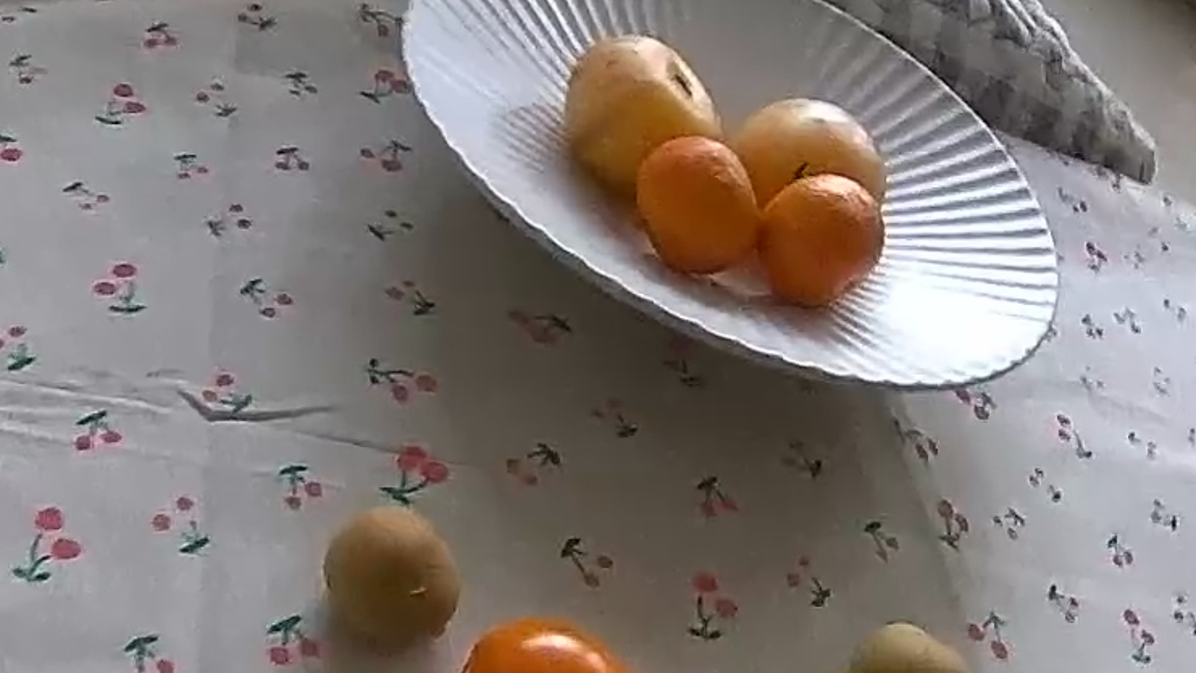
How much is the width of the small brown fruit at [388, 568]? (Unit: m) 0.026 meters
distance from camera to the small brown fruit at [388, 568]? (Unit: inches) 9.7 inches
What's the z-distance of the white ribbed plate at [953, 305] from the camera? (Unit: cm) 33.1 centimeters
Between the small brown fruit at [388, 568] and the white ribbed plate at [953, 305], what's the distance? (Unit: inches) 7.7 inches
